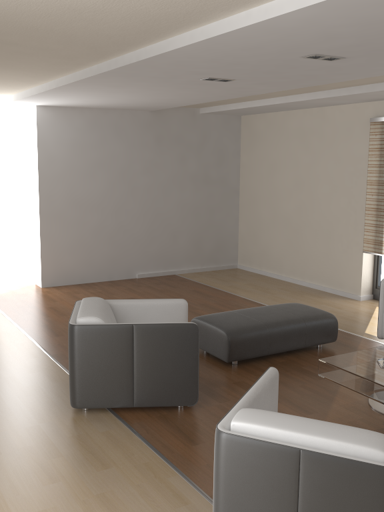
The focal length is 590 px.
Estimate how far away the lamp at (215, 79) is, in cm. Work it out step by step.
Edge pixels: (201, 78), (232, 81)
Actual size ~ 28.4 cm
Apparent size = sqrt((232 - 201)**2 + (81 - 78)**2) = 31 px
Distance = focal length * actual size / apparent size = 590 * 28.4 / 31 = 540.5 cm
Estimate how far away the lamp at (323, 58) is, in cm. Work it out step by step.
Edge pixels: (306, 55), (340, 59)
Actual size ~ 24.7 cm
Apparent size = sqrt((340 - 306)**2 + (59 - 55)**2) = 34 px
Distance = focal length * actual size / apparent size = 590 * 24.7 / 34 = 428.6 cm
